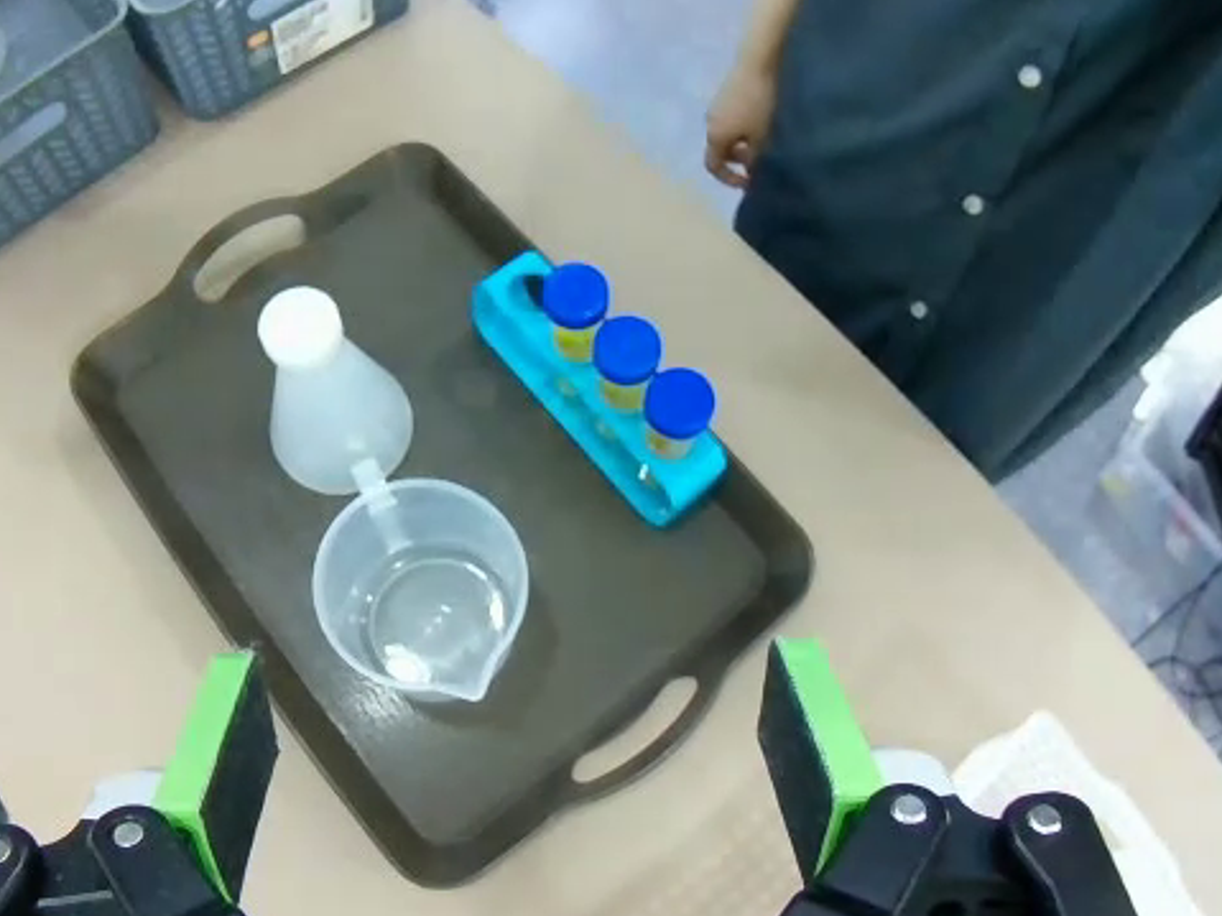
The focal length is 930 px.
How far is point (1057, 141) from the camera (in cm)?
45.7
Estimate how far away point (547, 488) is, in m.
0.537
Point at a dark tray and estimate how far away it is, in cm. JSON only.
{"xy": [641, 605], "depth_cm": 51.0}
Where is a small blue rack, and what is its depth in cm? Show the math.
Pixel: (664, 488)
Endpoints: (488, 278), (699, 499)
Size in the image = sqrt((699 - 488)^2 + (499 - 278)^2) = 306 px
Actual size ≈ 17.3 cm
Depth = focal length * actual size / size in the image = 930 * 17.3 / 306 = 52.6 cm
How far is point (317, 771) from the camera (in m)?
0.477
